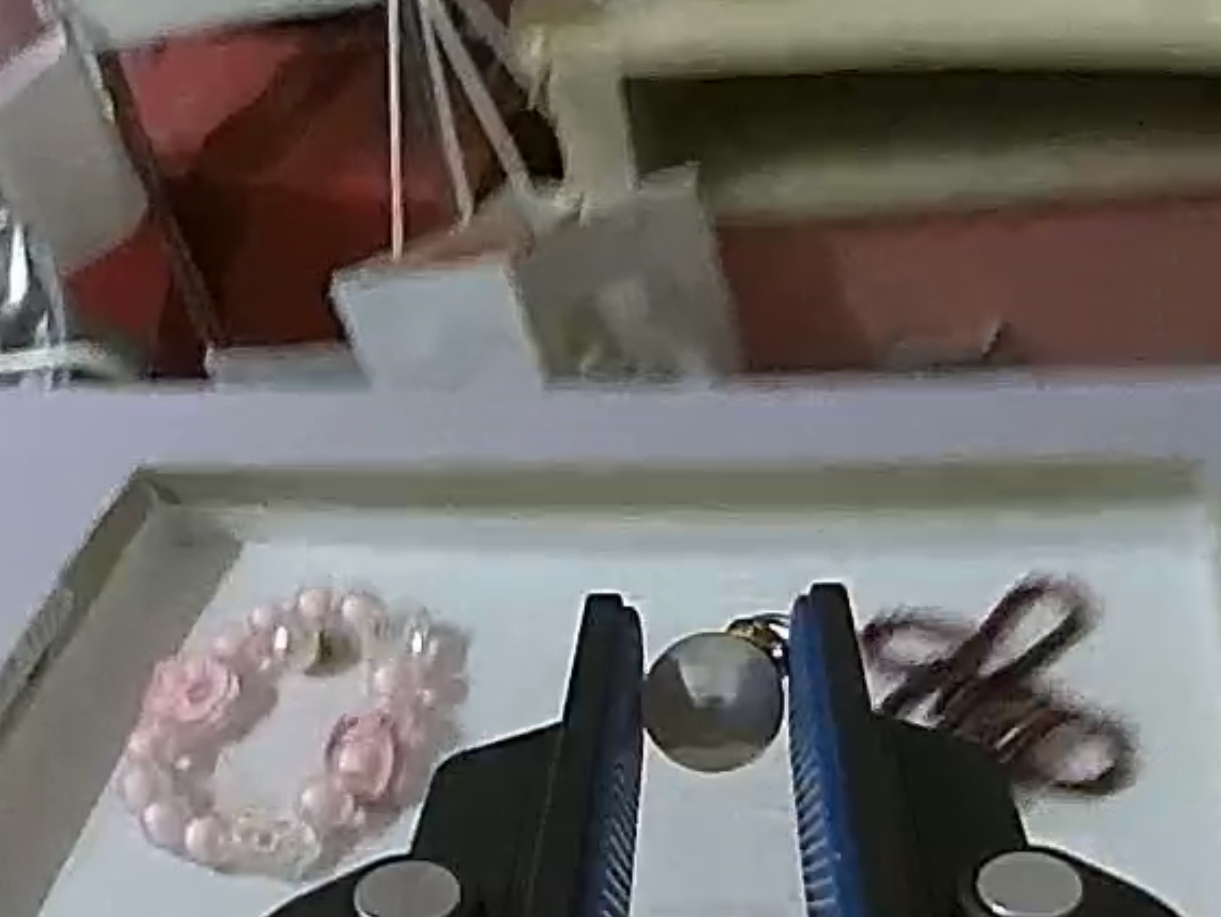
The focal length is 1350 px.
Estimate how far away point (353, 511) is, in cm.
36.2
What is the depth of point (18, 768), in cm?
29.6
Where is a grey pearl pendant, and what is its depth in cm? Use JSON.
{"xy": [715, 696], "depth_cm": 12.4}
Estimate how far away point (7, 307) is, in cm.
85.8
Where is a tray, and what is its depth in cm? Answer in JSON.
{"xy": [678, 496], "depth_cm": 34.1}
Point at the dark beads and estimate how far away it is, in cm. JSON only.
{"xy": [1004, 670], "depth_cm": 29.1}
